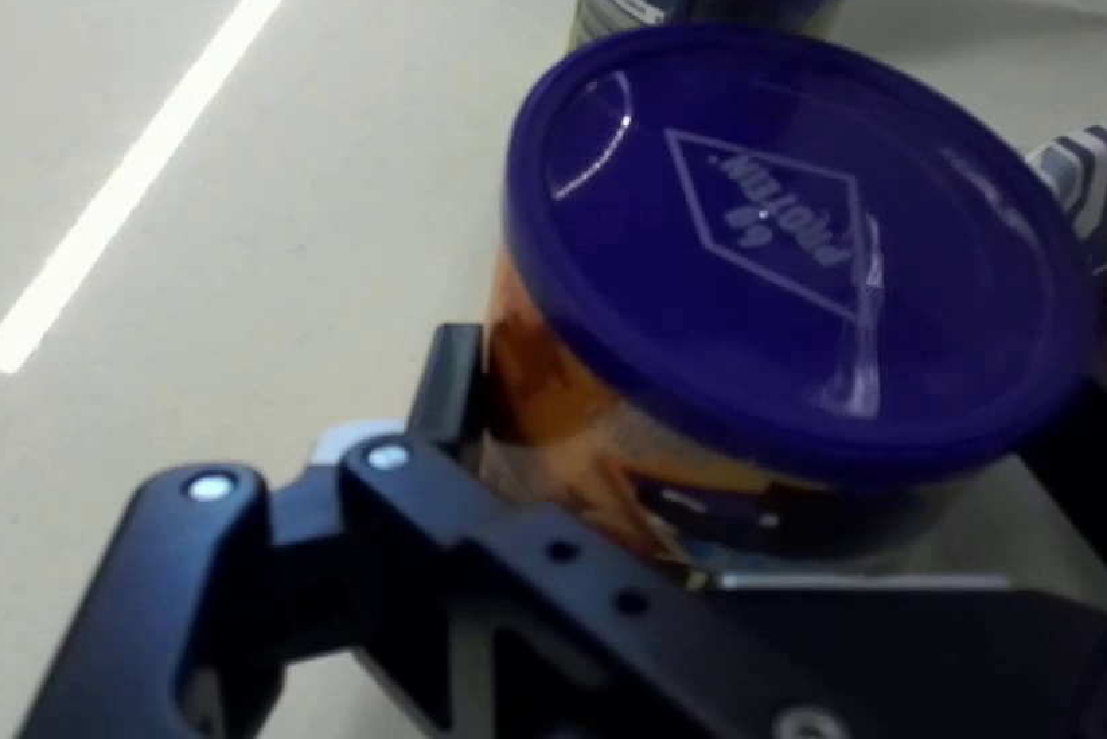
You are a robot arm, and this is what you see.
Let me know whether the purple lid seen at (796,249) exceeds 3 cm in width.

yep

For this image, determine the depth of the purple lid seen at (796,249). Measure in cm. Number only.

13.0

